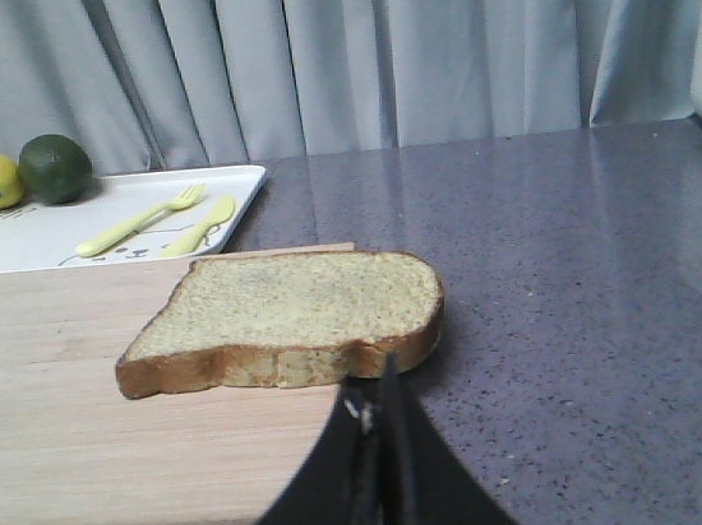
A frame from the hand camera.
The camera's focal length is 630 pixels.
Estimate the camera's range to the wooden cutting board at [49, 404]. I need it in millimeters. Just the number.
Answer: 284
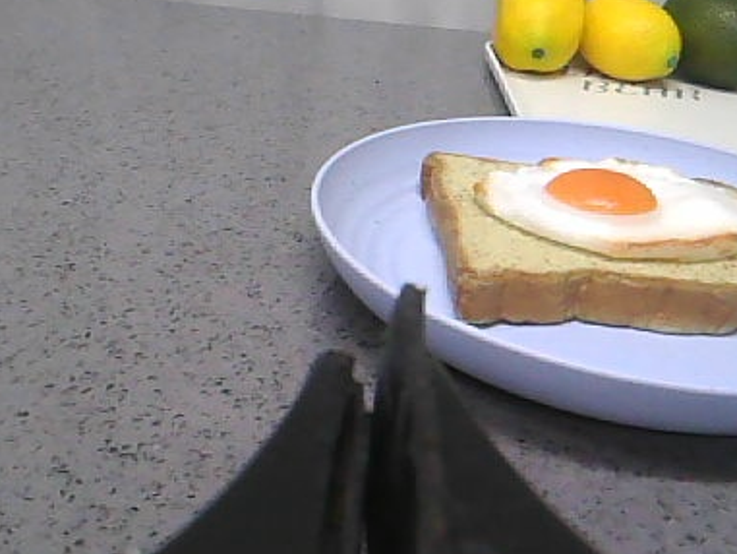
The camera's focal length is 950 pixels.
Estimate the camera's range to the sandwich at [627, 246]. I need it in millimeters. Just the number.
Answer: 322
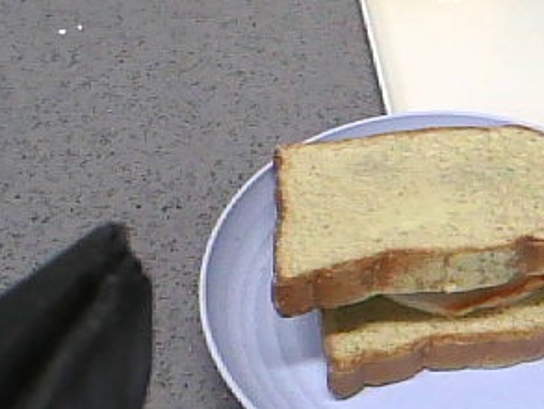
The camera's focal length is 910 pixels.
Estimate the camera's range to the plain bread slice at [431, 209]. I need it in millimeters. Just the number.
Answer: 390
